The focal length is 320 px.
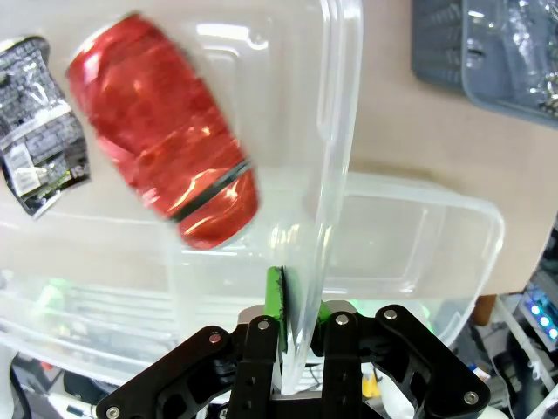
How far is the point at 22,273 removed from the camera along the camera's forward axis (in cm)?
38.6

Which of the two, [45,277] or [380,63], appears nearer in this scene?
[380,63]

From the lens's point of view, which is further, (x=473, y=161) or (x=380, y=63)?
(x=473, y=161)

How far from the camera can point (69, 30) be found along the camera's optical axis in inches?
9.57

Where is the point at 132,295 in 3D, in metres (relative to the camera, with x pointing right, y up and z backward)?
(-0.206, -0.112, -0.400)

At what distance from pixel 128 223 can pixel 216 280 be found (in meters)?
0.133

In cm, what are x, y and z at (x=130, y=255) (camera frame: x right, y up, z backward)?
(-19.7, -5.2, -38.3)

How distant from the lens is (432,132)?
0.315 meters

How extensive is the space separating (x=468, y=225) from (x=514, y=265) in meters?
0.143

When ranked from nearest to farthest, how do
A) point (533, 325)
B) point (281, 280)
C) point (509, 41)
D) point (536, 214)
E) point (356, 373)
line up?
point (356, 373) < point (281, 280) < point (509, 41) < point (536, 214) < point (533, 325)

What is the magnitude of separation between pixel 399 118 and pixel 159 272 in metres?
0.346

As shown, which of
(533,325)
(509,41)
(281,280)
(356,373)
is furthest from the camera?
(533,325)

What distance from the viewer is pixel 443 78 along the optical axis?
0.217 metres

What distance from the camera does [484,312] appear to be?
1.512 metres

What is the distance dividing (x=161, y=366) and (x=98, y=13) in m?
0.337

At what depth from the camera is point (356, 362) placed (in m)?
0.086

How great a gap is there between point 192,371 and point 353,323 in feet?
0.186

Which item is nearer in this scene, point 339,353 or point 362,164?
point 339,353

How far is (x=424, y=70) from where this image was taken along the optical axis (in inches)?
10.09

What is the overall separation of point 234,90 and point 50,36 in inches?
9.21

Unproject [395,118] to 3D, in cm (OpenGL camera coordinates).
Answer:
(12.3, 10.4, -30.9)

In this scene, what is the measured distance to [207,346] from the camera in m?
0.096

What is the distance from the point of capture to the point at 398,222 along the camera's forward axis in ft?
1.192
